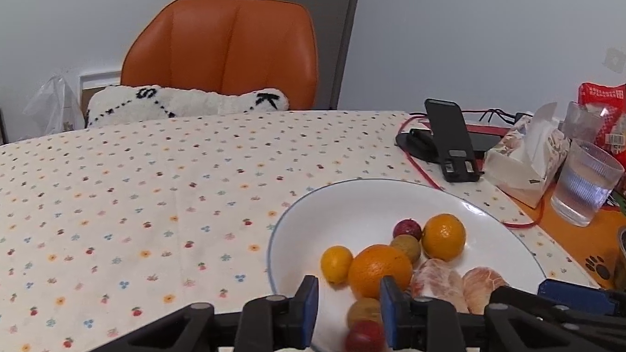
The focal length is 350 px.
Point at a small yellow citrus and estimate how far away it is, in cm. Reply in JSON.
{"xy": [335, 263], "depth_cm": 23.2}
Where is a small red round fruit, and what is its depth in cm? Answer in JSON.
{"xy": [364, 341], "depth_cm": 17.5}
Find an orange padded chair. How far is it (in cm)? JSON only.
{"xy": [225, 49], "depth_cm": 71.3}
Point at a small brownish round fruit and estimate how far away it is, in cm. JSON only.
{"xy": [364, 310], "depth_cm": 19.9}
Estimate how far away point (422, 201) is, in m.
0.304
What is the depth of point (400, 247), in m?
0.256
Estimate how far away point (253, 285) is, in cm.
23.3
